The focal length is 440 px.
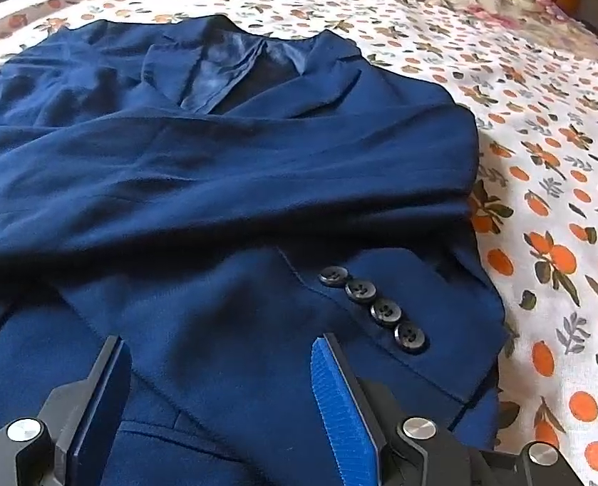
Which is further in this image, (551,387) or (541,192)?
(541,192)

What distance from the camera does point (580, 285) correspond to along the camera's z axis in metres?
0.26

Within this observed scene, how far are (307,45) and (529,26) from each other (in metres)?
0.90

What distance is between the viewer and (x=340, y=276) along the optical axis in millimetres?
204

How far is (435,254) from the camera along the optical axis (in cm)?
23.3

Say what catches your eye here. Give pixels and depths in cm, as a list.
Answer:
- navy blazer (151,177): 22.7 cm
- bed (579,192): 35.9 cm

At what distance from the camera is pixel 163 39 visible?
450mm

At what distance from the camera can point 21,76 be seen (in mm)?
320

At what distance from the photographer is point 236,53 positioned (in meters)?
0.45

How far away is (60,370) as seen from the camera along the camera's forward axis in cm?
15.0

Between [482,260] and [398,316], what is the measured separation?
0.10m

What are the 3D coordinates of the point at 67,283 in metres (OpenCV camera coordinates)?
(-0.104, 0.019, 0.178)

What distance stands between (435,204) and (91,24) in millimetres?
452

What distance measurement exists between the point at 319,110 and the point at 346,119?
1.46 inches

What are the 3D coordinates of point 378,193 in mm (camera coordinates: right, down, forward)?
(44, -27, 237)

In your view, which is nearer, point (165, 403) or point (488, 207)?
point (165, 403)

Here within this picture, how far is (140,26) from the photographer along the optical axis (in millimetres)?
472

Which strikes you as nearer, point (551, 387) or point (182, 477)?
point (182, 477)
